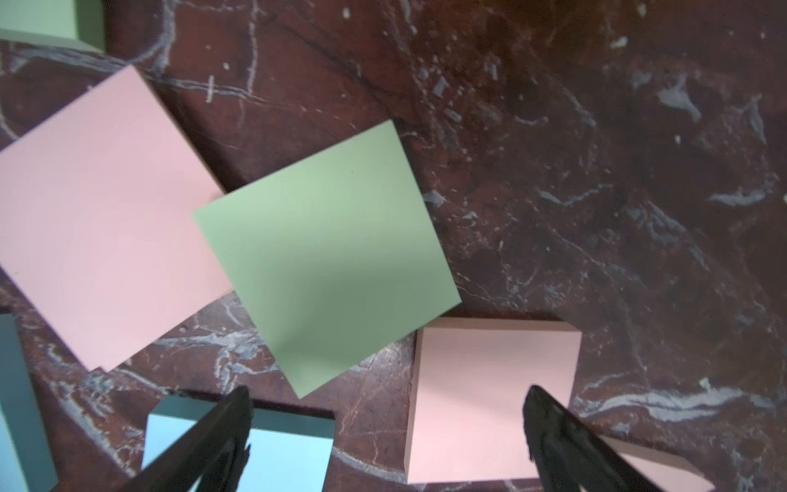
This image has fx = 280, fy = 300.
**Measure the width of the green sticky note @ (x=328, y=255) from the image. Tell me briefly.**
It's about 7.8 cm across.

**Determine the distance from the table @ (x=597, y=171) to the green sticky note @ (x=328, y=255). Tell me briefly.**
Just about 12.8 cm.

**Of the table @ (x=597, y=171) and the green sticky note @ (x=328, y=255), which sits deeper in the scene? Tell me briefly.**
I'd go with the table.

